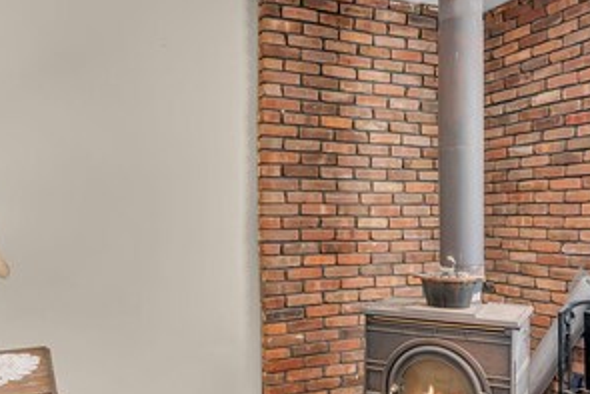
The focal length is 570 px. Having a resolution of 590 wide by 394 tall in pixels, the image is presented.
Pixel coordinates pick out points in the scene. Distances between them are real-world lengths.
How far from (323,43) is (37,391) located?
2150mm

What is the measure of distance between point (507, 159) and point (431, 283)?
1345 mm

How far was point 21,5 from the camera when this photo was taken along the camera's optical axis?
8.70ft

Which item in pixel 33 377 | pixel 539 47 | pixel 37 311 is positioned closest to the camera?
pixel 33 377

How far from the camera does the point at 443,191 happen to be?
2.52 metres

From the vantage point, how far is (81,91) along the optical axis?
273 cm

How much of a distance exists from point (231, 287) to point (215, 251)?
21 cm

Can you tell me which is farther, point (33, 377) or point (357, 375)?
point (357, 375)

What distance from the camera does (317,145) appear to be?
10.1 feet

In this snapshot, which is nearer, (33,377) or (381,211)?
(33,377)

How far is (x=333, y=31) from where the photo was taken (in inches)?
123

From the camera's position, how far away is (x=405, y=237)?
3262mm

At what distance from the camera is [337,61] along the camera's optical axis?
3127 millimetres

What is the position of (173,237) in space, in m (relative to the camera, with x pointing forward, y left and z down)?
(2.88, 0.60, 0.20)

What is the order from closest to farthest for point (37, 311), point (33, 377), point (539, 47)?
point (33, 377), point (37, 311), point (539, 47)

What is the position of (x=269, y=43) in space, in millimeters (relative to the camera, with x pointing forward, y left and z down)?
(2994, 125, -784)

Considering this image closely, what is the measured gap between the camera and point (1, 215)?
259 centimetres

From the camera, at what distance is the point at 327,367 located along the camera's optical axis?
3.06m

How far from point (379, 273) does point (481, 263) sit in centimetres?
79

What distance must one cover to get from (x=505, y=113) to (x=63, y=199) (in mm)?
2454

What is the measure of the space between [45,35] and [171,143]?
717 millimetres

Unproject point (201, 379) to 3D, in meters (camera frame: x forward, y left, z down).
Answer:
(2.90, 0.47, 0.93)

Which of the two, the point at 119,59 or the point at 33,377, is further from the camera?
the point at 119,59
